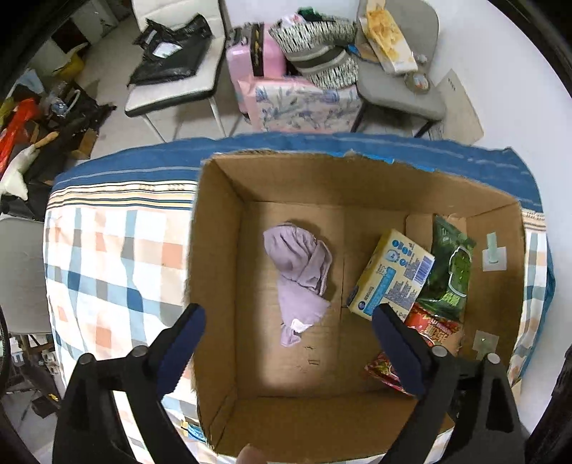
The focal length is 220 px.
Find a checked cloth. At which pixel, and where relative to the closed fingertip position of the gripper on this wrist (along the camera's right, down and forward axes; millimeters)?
[107,271], offset (-254, 8, 102)

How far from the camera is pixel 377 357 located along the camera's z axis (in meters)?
0.222

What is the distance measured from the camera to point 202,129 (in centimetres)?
100.1

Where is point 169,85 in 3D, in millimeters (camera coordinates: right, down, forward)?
(-445, -589, 592)

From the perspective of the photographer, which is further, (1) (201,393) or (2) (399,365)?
(1) (201,393)

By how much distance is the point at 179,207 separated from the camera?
9.57 inches

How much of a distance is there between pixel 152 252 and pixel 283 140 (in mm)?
219

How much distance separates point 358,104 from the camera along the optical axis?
2.312 ft

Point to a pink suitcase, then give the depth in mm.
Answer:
(257, 60), 606 mm

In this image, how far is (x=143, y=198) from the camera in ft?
0.800

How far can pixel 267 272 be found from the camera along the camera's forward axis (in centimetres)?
23.7

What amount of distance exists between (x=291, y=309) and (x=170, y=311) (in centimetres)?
15.0

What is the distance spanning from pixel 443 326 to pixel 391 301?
0.294 feet

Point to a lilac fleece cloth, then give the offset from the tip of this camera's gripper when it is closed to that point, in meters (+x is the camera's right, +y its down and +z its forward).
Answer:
[300,278], offset (0.012, -0.001, 0.064)

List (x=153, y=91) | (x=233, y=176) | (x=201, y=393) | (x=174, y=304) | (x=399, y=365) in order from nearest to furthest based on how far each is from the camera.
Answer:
(x=399, y=365) → (x=201, y=393) → (x=233, y=176) → (x=174, y=304) → (x=153, y=91)

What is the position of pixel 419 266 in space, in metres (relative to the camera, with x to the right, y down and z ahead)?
(0.135, 0.026, 0.195)

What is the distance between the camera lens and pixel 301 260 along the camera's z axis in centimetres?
19.5

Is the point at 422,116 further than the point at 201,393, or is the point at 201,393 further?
the point at 422,116

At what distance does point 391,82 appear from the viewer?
61.3 cm

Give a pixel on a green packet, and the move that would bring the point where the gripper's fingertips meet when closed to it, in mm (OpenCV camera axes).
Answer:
(450, 271), offset (180, -1, 62)

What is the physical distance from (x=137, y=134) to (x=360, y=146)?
1358 millimetres

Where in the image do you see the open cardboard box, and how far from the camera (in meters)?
[218,250], 0.181 meters
